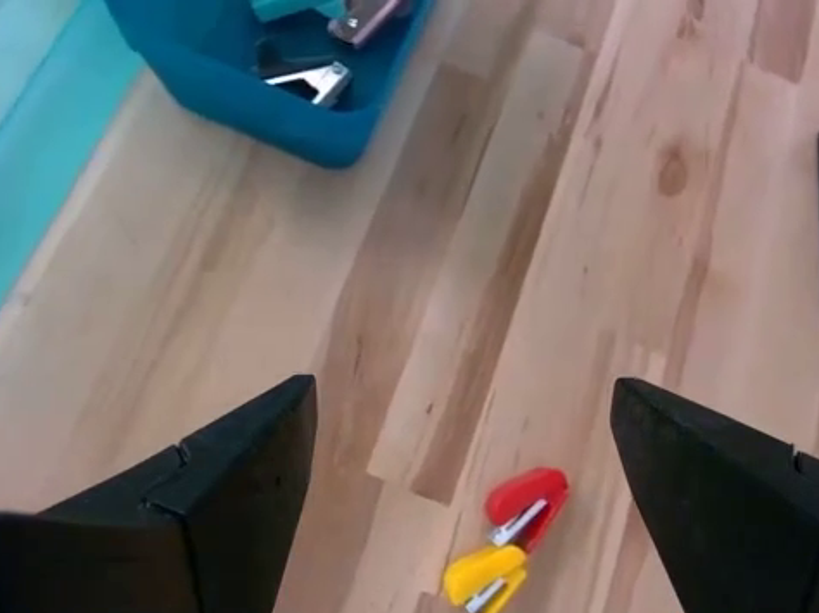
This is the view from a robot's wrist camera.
How long is the red mini stapler at pixel (526, 501) from one end to the other? -> 4.4 cm
would the red mini stapler at pixel (526, 501) be more than 7 cm across -> no
Please give distance of the blue bin at pixel (196, 57) from the yellow mini stapler at pixel (484, 577). -> 25.8 cm
